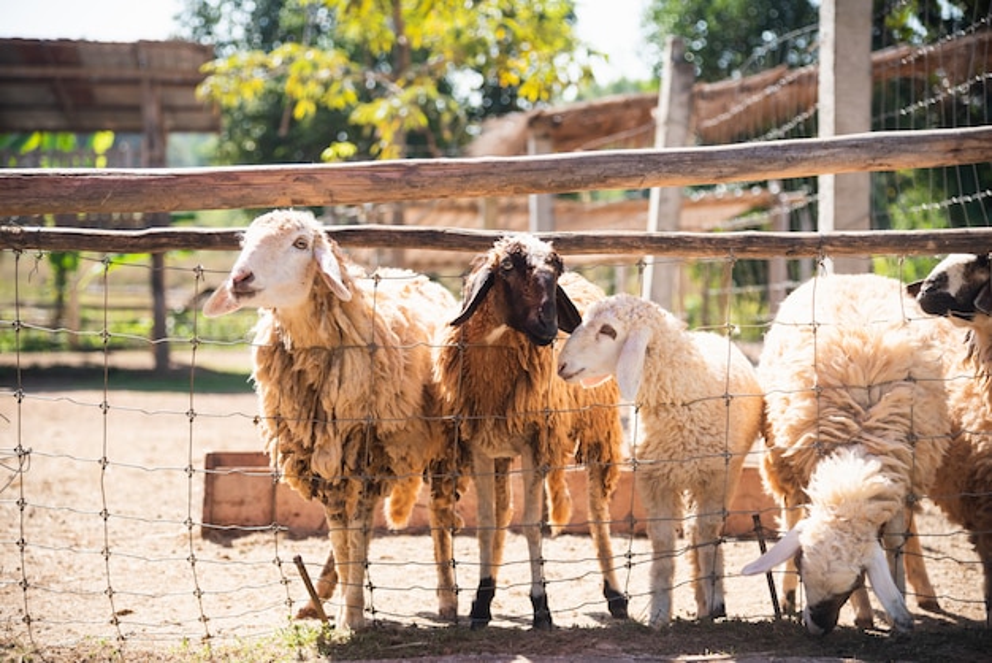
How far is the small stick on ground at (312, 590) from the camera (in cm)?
449.6
